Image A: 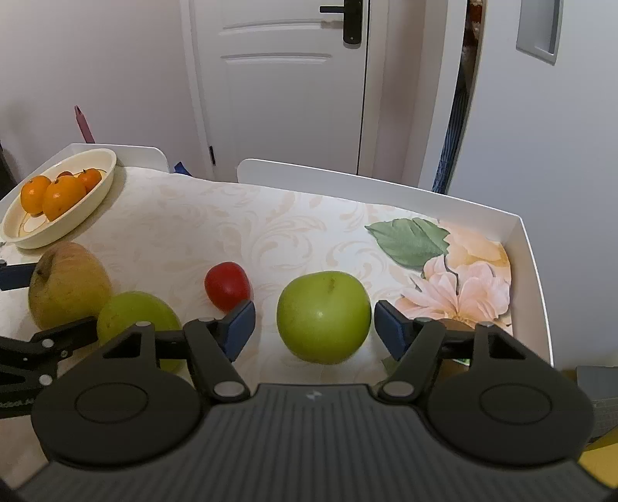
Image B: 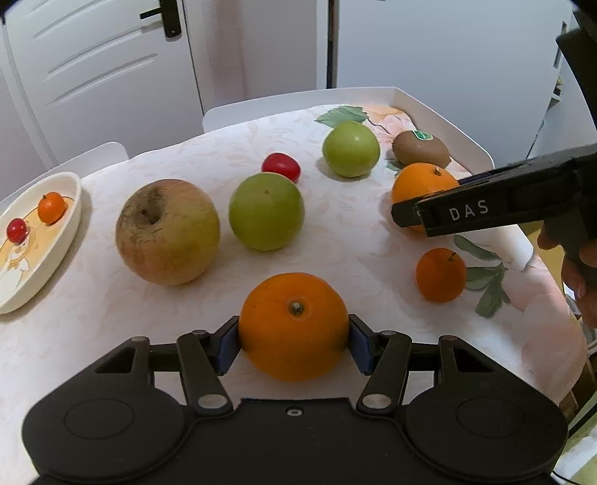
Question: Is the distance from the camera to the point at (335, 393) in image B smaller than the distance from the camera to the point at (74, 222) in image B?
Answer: Yes.

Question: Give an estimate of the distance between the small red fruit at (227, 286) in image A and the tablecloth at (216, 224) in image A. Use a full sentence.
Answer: The Euclidean distance from the small red fruit at (227, 286) in image A to the tablecloth at (216, 224) in image A measures 3.6 in.

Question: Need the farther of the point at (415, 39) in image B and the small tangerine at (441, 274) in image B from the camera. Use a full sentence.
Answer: Comparing the point at (415, 39) in image B with the small tangerine at (441, 274) in image B, the object at greater depth is the point at (415, 39) in image B.

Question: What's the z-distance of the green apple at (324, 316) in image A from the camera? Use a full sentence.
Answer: In camera coordinates, the green apple at (324, 316) in image A has a depth of 5.4 in.

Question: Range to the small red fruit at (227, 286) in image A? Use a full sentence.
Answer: From where the picture was taken, the small red fruit at (227, 286) in image A is about 6.9 in away.

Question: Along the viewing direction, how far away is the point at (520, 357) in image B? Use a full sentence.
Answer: The distance from the camera to the point at (520, 357) in image B is 5.6 in.

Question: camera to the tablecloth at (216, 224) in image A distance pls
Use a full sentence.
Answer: From the lens, the tablecloth at (216, 224) in image A is about 9.9 in away.

